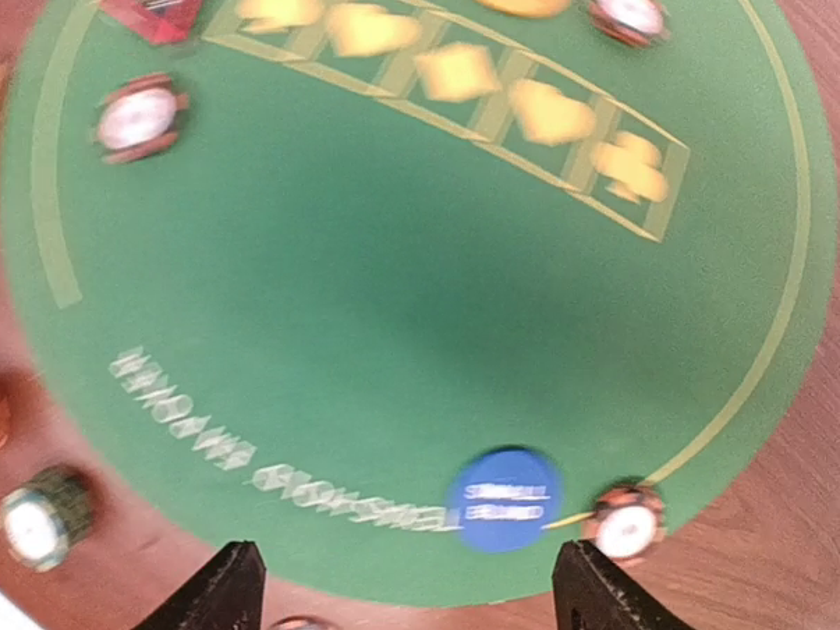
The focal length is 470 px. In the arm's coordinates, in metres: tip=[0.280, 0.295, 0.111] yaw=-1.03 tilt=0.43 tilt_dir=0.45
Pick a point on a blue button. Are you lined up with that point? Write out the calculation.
Blue button: pixel (507, 494)
Going straight down, the gripper lands at: (398, 456)
Gap right in the image ≈ 0.046 m
Gap up in the image ≈ -0.019 m
Image right, in the arm's axes = (cos(yaw), sin(yaw)) = (cos(-1.03), sin(-1.03)) = (0.515, -0.857)
Image up, in the arm's axes = (-sin(yaw), cos(yaw)) = (0.857, 0.515)
Move = gap right × image right + gap up × image up = 0.046 × (0.515, -0.857) + (-0.019) × (0.857, 0.515) = (0.007, -0.049) m
New position = tip + move = (0.280, 0.295) + (0.007, -0.049) = (0.287, 0.246) m
Distance to move = √(0.007² + (-0.049)²) = 0.049 m
Lined up (within 0.02 m)? 0.049 ≥ 0.02, so no
